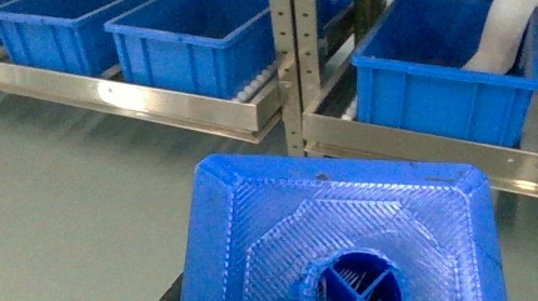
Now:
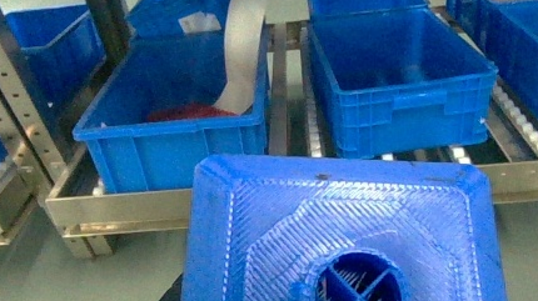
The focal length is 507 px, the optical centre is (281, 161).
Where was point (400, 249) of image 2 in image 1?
moved
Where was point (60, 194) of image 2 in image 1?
[315, 111]
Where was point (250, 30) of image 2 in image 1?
[523, 3]
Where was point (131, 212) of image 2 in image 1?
[370, 143]
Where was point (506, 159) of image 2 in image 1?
out of view
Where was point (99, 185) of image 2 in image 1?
[348, 113]
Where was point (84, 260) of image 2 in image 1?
hidden
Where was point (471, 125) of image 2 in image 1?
out of view
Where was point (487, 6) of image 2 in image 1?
out of view
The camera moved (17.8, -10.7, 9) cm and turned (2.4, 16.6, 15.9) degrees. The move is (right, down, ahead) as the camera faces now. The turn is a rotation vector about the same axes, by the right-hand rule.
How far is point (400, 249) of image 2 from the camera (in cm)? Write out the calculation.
Match in image 1: it moved, so can't triangulate
Estimated depth: about 6.7 cm
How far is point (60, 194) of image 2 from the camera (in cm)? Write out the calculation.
Match in image 1: (315, 111)
Lens distortion: small
Without the rotation = (315, 111) rotated by (-2.4, -16.6, -15.9) degrees = (156, 144)
Disparity in x = 156 - 60 = 96 px
Pixels from centre = 156 - 281 = -125 px
Depth = (focal length * move right - pixels from centre * move ahead) / disparity = (507 * 17.8 - (-125) * 9) / 96 = (9024.6 - (-1125)) / 96 = 10149.6 / 96 = 105.7 cm
